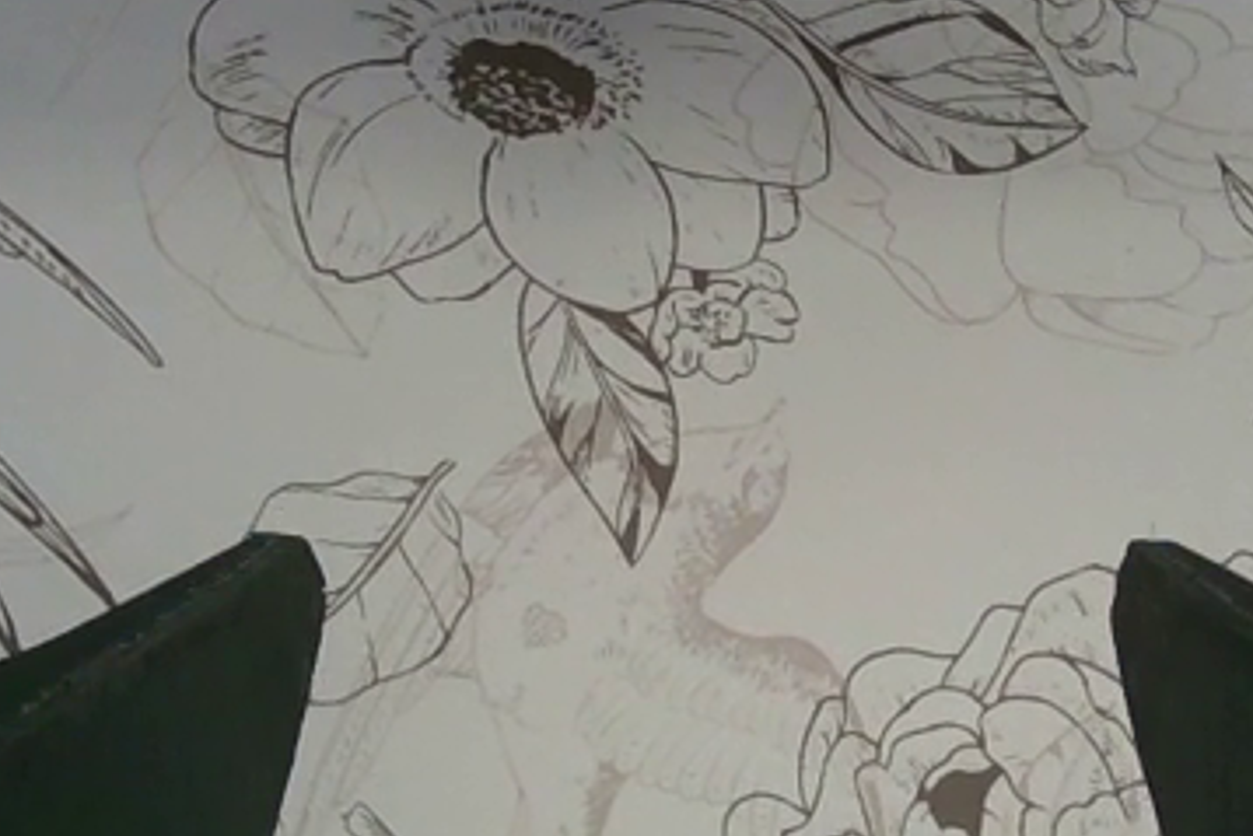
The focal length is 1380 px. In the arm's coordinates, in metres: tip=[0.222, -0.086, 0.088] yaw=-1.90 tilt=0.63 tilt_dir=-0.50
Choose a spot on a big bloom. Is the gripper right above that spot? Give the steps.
Big bloom: at (474, 117)
Going straight down, the gripper lands at: (630, 378)
Offset right in the image ≈ -0.024 m
Offset up in the image ≈ 0.043 m
Image right, in the arm's axes = (cos(yaw), sin(yaw)) = (cos(-1.90), sin(-1.90)) = (-0.323, -0.946)
Image up, in the arm's axes = (-sin(yaw), cos(yaw)) = (0.946, -0.323)
Move = offset right · image right + offset up · image up = -0.024 · (-0.323, -0.946) + 0.043 · (0.946, -0.323) = (0.048, 0.009) m
Target = tip + move = (0.222, -0.086) + (0.048, 0.009) = (0.270, -0.077) m
Distance to move = √(0.048² + 0.009²) = 0.049 m
Lined up (within 0.02 m)? 0.049 ≥ 0.02, so no
